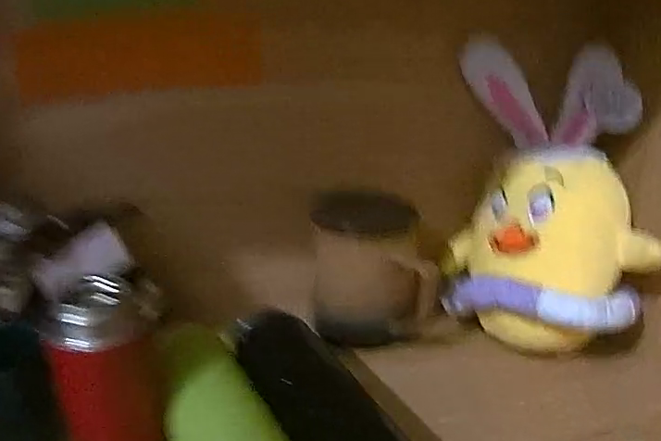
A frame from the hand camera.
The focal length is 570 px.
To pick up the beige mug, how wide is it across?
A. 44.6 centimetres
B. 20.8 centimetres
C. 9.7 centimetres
C
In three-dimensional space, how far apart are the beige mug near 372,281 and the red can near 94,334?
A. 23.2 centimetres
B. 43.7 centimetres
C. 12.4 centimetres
A
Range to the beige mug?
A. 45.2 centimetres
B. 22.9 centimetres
A
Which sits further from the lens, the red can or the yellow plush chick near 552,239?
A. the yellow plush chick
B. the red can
A
